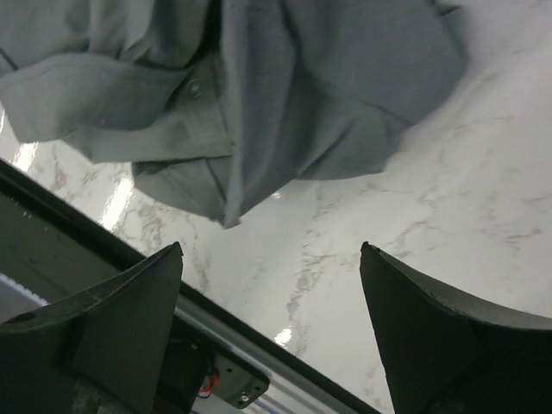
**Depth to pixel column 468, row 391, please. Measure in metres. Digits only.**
0.068

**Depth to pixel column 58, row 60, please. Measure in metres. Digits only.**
0.182

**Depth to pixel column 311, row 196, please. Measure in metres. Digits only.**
0.284

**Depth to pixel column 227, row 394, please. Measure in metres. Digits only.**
0.410

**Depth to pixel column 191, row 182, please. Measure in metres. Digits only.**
0.266

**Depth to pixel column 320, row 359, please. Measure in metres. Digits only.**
0.364

